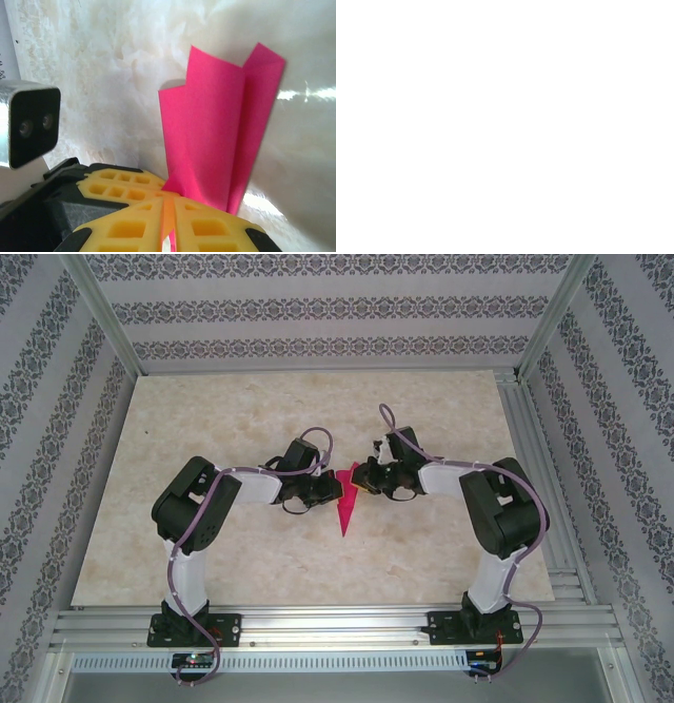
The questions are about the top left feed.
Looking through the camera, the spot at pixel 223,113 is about 9.9 cm away.
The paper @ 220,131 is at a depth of 10.2 cm.
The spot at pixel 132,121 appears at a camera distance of 16.5 cm.
